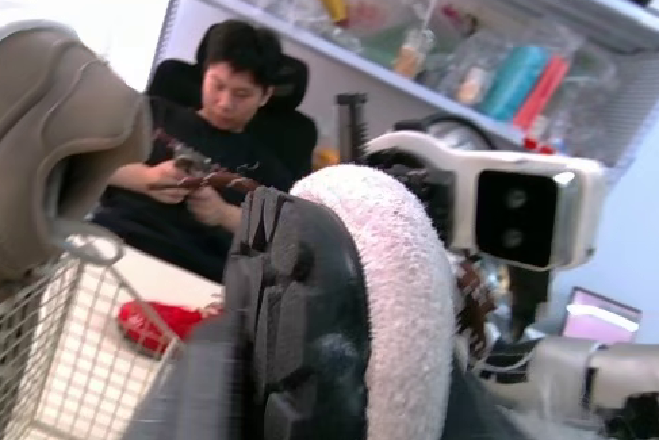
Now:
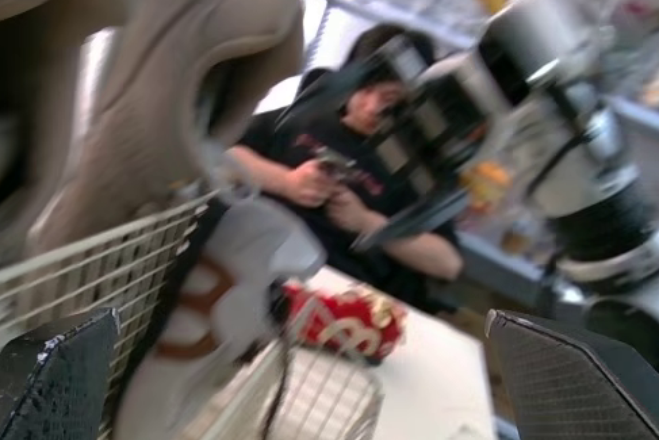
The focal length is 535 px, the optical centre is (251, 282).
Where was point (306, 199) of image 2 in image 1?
[166, 196]
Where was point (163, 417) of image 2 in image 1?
out of view
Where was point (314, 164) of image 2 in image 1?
[172, 162]
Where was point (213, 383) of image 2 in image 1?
hidden
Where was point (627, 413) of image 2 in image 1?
on the gripper
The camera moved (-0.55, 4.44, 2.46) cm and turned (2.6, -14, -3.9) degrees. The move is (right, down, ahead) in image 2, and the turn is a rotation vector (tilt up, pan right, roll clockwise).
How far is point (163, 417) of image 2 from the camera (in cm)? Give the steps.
Match in image 1: out of view, so can't triangulate
Estimated depth ≈ 29.1 cm
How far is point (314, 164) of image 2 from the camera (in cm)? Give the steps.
Match in image 1: (172, 162)
Lens distortion: small
With the camera's turn undone = (172, 162) rotated by (-2.6, 14, 3.9) degrees = (311, 187)
Disparity in y = 187 - 164 = 23 px
Pixels from centre = 187 - 282 = -95 px
Depth = (focal length · move down - pixels from centre · move ahead) / disparity = (535 · 4.44 - (-95) · 2.46) / 23 = (2375.4 - (-233.7)) / 23 = 2609.1 / 23 = 113.4 cm
